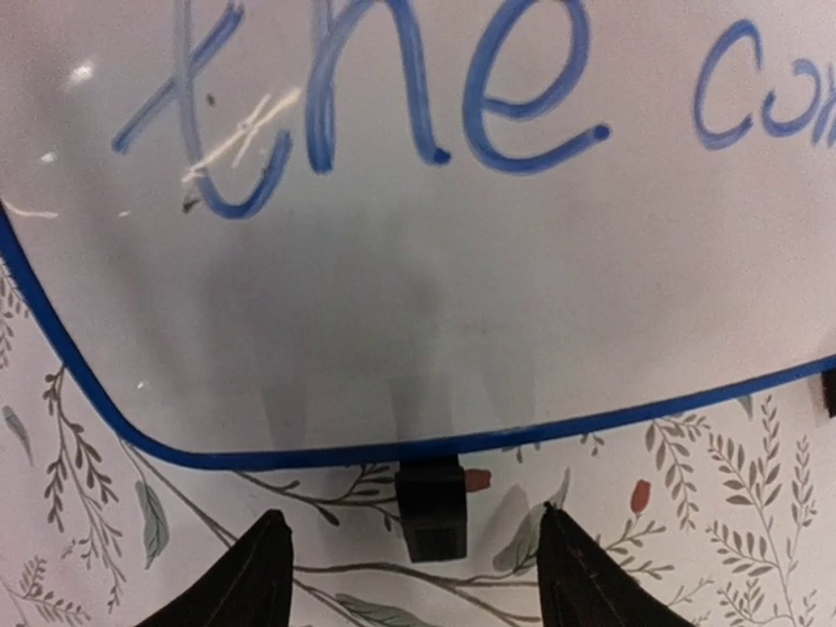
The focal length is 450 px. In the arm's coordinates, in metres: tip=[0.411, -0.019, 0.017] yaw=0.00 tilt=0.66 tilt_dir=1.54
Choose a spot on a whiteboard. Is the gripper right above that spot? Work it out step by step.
Whiteboard: at (315, 225)
Where the gripper would land: (415, 532)
Gap right in the picture ~ -0.014 m
Gap up in the picture ~ 0.054 m
Picture right, in the arm's axes = (cos(yaw), sin(yaw)) = (cos(0.00), sin(0.00)) = (1.000, 0.000)
Picture up, in the arm's axes = (-sin(yaw), cos(yaw)) = (0.000, 1.000)
Move = gap right * picture right + gap up * picture up = -0.014 * (1.000, 0.000) + 0.054 * (0.000, 1.000) = (-0.014, 0.054) m
Goal = tip + move = (0.411, -0.019) + (-0.014, 0.054) = (0.397, 0.035) m
Length of the move = sqrt((-0.014)**2 + 0.054**2) = 0.056 m
Lined up (within 0.02 m)? 0.056 >= 0.02, so no
